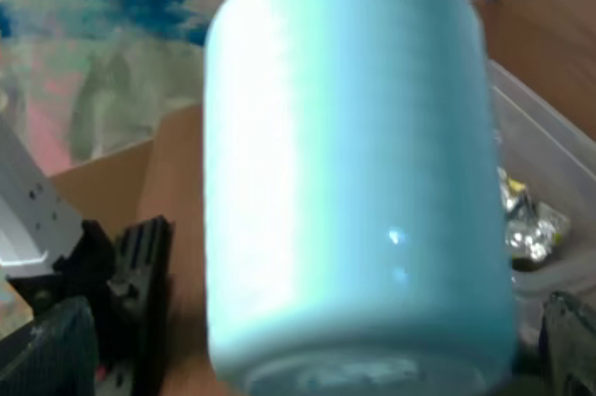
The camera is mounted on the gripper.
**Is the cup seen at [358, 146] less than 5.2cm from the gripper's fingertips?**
Yes

